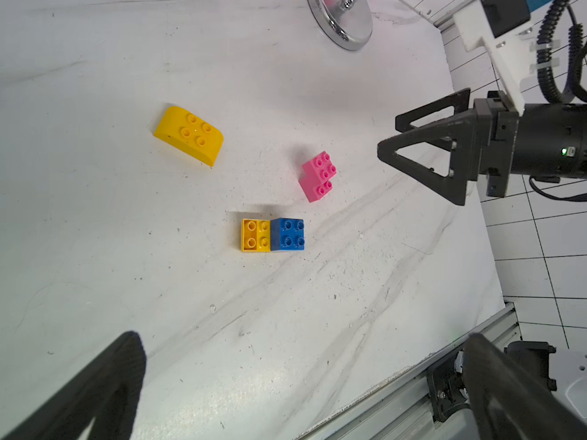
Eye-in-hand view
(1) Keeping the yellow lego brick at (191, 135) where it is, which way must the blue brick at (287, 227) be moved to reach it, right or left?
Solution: left
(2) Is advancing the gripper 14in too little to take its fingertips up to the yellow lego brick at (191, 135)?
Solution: no
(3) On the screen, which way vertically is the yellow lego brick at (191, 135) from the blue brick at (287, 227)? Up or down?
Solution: up
